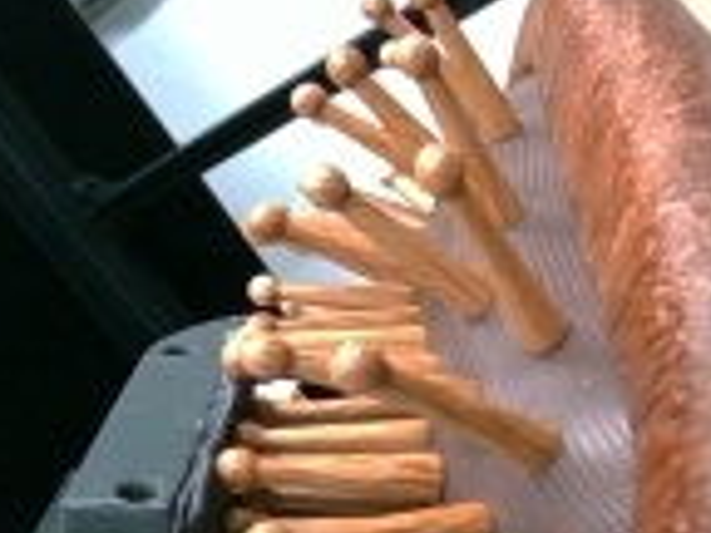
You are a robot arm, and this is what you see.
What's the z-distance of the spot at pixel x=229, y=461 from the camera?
90mm

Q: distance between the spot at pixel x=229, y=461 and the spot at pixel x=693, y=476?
40mm

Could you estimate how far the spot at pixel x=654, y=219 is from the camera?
74mm

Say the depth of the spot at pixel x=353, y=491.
92mm

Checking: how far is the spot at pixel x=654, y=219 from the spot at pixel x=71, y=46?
1418mm

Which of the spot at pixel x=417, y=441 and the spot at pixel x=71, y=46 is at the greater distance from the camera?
the spot at pixel x=71, y=46

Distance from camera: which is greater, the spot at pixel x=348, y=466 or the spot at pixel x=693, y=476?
the spot at pixel x=348, y=466

